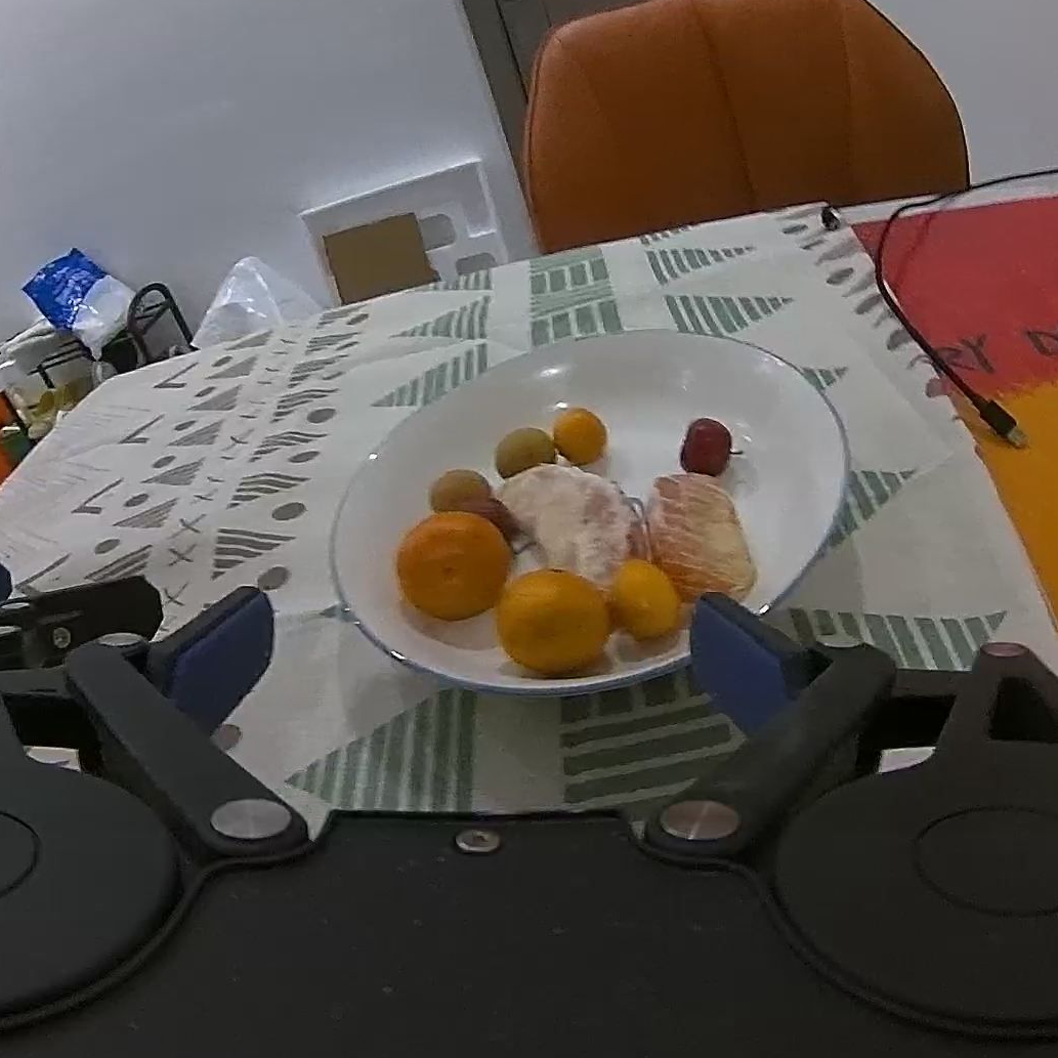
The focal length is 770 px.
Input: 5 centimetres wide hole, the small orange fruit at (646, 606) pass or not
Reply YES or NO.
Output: YES
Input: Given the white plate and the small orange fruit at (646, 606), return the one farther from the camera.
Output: white plate
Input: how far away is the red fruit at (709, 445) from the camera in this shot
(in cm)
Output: 30.4
